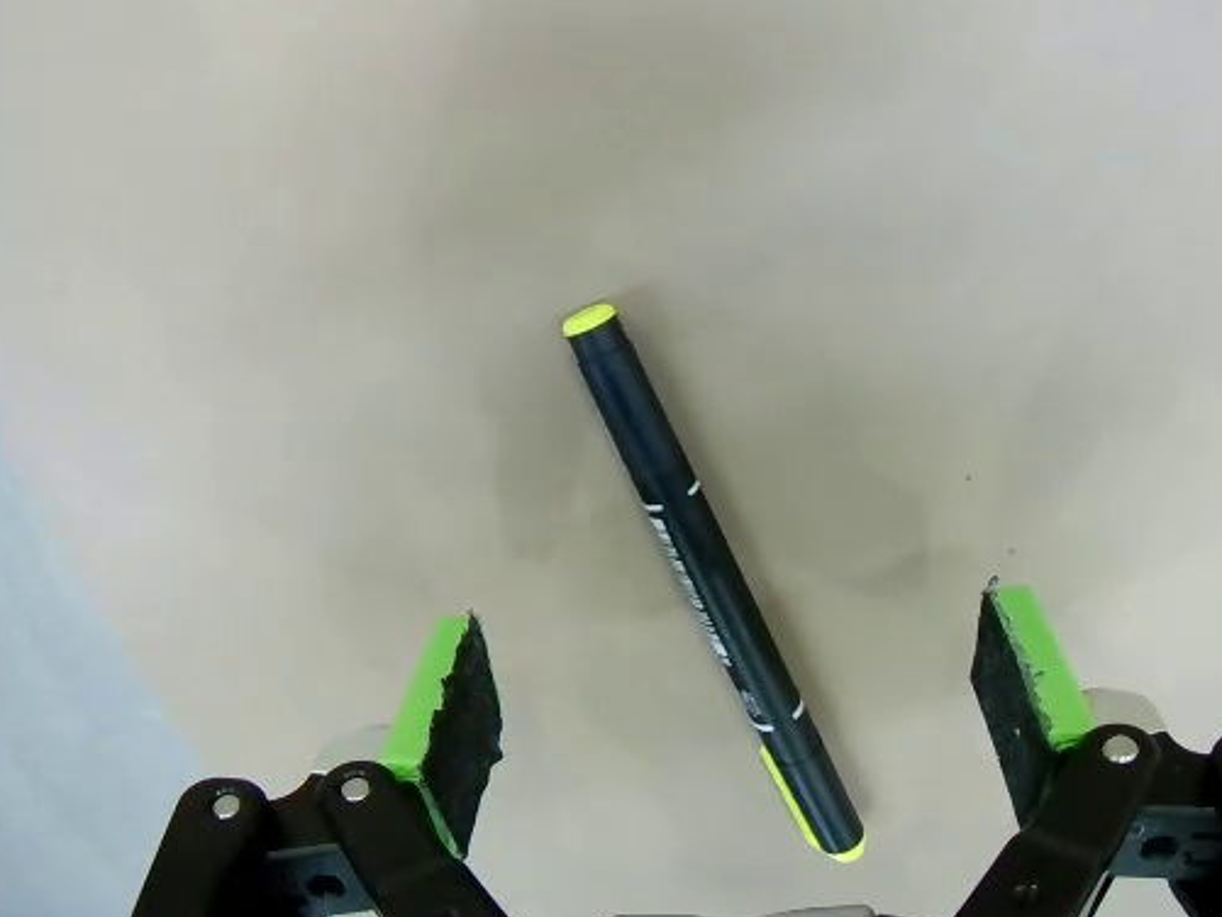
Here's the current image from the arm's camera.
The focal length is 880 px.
- Looking at the thin black pen at [708, 574], how wide is it in mm? Format: JSON
- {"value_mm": 11}
- How far from the camera would you say the thin black pen at [708, 574] is in mm? Format: JSON
- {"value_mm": 153}
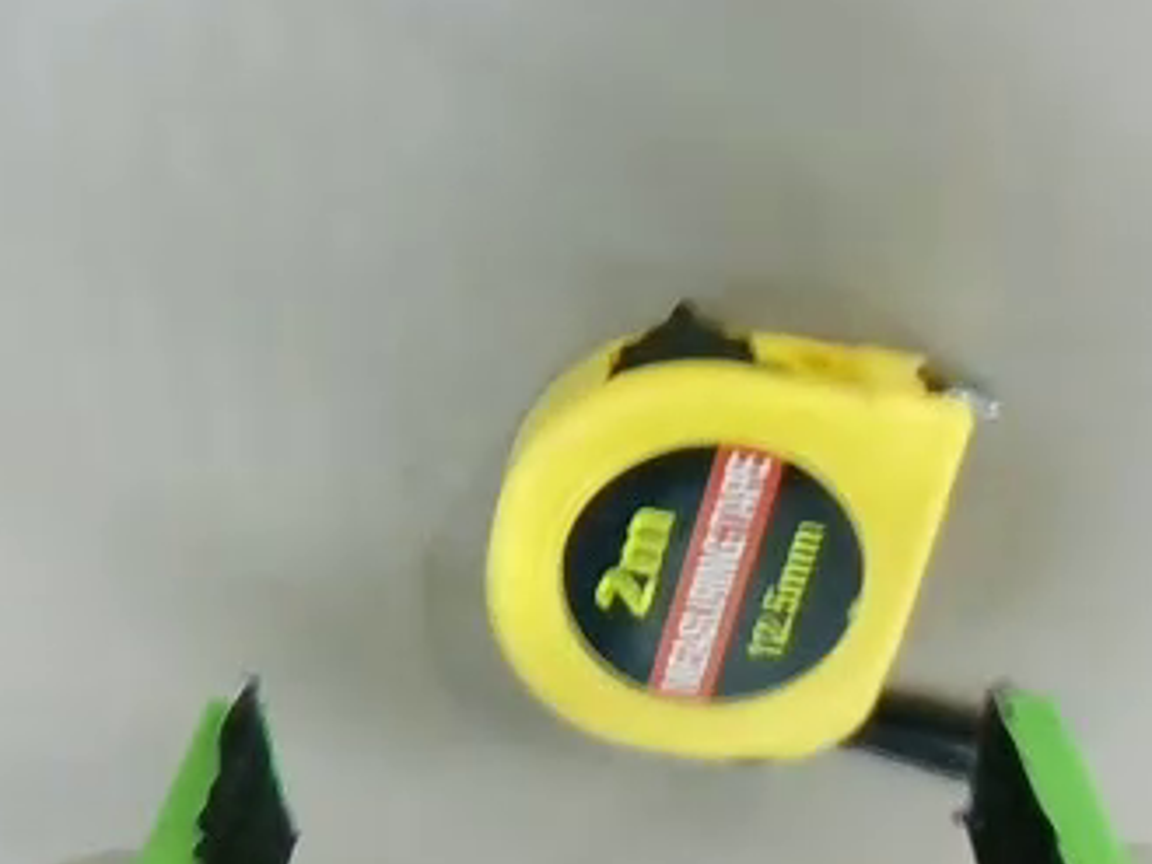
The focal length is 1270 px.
- Looking at the tape measure at [719, 554], how wide is it in mm? Format: JSON
- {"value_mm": 55}
- How far from the camera would you say the tape measure at [719, 554] is in mm? Format: JSON
- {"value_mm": 158}
